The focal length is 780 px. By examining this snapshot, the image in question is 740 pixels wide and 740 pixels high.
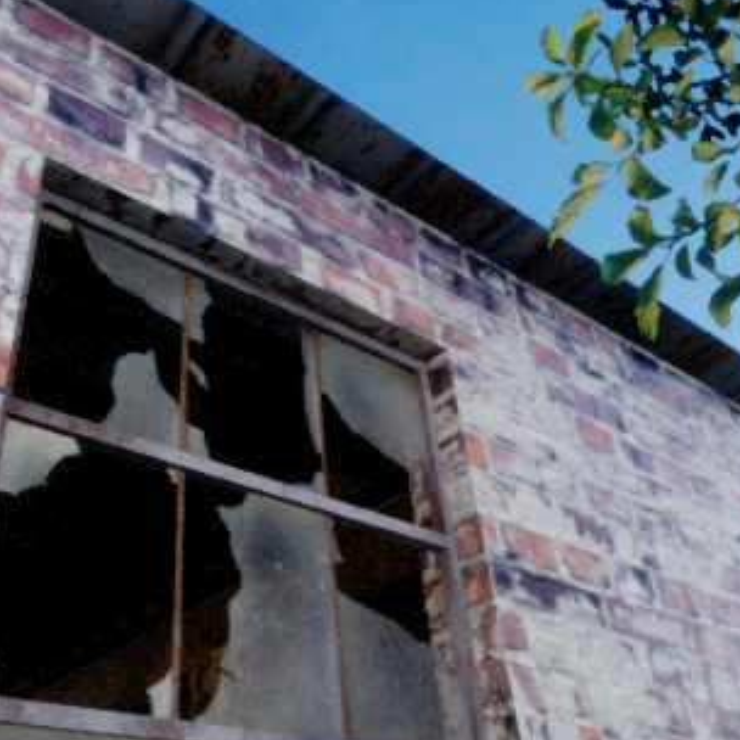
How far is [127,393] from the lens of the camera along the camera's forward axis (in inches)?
151

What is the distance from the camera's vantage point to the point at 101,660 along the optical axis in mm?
6886

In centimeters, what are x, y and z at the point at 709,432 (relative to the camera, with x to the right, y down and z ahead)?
(184, 38, 477)

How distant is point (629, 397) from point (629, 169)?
1950 millimetres

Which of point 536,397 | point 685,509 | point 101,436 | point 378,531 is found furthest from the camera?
point 685,509

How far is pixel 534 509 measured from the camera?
123 inches

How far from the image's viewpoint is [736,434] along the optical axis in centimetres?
503

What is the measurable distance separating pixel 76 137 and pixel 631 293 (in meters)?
2.94

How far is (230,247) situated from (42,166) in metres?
0.67

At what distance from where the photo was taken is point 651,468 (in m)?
4.02

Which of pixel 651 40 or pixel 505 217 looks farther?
pixel 505 217

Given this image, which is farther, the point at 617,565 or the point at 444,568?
the point at 617,565

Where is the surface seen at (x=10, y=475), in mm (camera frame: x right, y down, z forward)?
(-2304, 672, 4638)

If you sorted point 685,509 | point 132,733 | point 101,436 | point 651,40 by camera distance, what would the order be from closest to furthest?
point 132,733
point 101,436
point 651,40
point 685,509

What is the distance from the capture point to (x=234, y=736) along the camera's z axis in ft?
6.14

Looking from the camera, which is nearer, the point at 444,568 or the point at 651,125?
the point at 651,125

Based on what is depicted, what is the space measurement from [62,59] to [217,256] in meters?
0.82

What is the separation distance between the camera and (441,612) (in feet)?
9.27

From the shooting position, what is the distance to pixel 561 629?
112 inches

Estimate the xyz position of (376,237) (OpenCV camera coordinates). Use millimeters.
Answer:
(-1, -538, 3374)

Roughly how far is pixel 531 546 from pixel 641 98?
1.51m

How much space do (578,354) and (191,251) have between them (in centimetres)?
219

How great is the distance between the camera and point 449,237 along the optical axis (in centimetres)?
383
